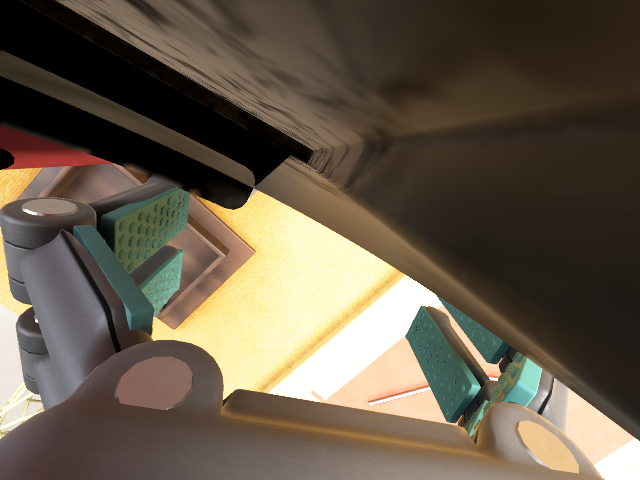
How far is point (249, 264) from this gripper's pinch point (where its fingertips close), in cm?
30.8

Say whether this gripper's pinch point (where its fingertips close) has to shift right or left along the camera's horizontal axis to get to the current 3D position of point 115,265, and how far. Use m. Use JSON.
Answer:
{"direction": "left", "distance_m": 0.036}

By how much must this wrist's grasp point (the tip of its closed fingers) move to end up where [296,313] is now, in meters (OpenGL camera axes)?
(-0.034, -0.104, -0.321)

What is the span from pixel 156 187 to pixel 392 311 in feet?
1.329

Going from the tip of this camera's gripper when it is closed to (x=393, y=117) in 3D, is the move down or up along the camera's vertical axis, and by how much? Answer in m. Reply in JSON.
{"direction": "up", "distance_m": 0.039}

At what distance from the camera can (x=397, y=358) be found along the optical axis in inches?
18.38

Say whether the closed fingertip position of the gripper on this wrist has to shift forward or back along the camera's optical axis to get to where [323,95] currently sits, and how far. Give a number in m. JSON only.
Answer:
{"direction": "back", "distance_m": 0.055}

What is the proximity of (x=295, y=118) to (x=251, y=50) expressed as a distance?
0.085 metres

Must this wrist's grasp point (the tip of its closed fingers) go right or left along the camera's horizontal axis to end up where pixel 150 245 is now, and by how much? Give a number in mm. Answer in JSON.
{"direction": "left", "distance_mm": 50}

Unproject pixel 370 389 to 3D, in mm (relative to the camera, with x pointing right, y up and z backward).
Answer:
(86, -255, -481)

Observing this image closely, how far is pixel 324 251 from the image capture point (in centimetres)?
42.4

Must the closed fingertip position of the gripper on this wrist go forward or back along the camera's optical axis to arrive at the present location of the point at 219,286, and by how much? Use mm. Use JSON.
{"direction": "forward", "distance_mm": 288}

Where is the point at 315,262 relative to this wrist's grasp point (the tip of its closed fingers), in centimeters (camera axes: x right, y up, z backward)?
(-0.3, -2.1, -29.9)

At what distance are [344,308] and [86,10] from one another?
0.432 meters

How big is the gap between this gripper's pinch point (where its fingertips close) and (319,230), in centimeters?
28.6

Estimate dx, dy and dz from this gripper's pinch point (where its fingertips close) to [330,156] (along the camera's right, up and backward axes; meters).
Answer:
(0.011, 0.071, -0.067)

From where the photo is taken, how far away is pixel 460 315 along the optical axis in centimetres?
10.9

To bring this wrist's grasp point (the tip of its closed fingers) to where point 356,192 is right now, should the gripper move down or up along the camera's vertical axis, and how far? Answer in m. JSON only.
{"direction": "up", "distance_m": 0.029}

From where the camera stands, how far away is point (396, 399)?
493 millimetres

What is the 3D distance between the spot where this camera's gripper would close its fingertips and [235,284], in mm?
327
